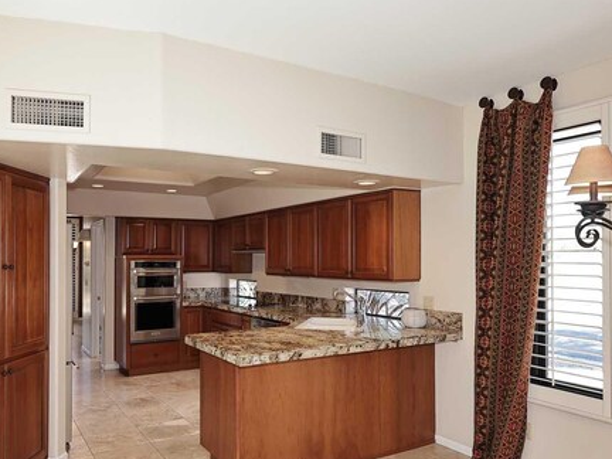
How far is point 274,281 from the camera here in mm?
6593

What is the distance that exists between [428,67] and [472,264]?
1.59 metres

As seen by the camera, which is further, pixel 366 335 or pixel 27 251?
pixel 366 335

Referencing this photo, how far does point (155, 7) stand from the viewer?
95.0 inches

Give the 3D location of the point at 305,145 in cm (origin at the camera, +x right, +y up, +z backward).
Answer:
(-1, 54, -320)

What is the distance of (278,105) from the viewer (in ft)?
10.1

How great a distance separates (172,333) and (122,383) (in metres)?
0.96

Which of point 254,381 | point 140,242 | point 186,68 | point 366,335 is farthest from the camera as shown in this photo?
point 140,242

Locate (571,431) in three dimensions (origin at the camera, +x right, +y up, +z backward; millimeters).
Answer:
(1741, -1337, -3370)

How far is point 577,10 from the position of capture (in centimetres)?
267

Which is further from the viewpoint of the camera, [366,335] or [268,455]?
[366,335]

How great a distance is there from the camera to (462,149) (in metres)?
4.15

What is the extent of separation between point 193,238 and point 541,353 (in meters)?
4.92

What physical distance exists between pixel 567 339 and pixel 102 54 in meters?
3.35

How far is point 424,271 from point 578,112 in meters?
1.69

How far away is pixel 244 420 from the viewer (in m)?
3.21

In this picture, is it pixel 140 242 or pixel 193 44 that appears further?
pixel 140 242

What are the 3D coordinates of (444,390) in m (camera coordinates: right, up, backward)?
(1.15, -1.35, -4.20)

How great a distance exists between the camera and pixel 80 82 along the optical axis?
8.20ft

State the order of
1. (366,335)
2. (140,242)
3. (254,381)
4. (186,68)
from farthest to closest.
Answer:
(140,242) → (366,335) → (254,381) → (186,68)

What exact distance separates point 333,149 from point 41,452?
2996mm

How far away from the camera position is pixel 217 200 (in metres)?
6.95

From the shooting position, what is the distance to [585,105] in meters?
3.38
